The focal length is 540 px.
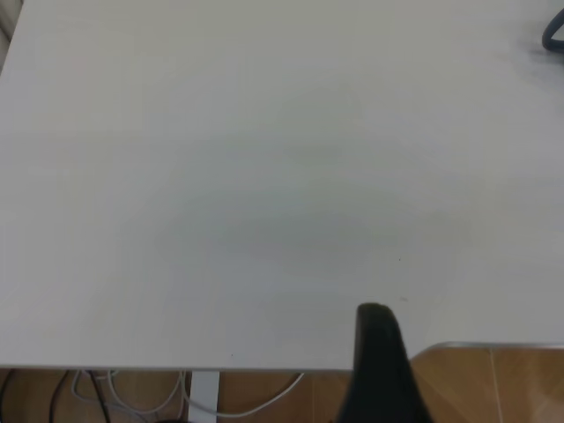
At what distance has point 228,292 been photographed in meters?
0.48

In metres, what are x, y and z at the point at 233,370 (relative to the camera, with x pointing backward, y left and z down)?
(-0.449, 0.045, 0.127)

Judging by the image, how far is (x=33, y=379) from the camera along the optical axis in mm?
1276

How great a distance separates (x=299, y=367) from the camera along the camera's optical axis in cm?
44.8

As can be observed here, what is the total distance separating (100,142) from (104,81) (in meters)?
0.08

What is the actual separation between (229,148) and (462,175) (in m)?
0.23

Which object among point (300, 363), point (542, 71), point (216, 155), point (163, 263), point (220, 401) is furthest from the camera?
point (220, 401)

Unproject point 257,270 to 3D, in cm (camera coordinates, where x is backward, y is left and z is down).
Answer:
(-48.5, 2.7, 4.7)

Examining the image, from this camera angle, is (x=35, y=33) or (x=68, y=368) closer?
(x=68, y=368)

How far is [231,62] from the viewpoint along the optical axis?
58.7 cm

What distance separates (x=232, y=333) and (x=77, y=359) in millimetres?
129

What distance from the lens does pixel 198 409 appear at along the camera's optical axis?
4.030 ft

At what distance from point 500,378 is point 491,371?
0.084 ft

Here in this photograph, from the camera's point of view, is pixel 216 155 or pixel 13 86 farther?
pixel 13 86

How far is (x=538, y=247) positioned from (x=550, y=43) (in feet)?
0.71

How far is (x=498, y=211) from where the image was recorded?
50.6 cm

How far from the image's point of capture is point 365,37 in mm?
598

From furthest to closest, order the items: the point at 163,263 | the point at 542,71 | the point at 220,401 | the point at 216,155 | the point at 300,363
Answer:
the point at 220,401
the point at 542,71
the point at 216,155
the point at 163,263
the point at 300,363

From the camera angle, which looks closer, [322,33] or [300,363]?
[300,363]

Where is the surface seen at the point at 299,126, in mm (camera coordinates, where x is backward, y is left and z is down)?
(-550, -11, -94)

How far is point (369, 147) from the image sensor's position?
21.19 inches

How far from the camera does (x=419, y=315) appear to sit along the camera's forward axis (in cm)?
46.5

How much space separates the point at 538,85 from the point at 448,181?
0.15 metres
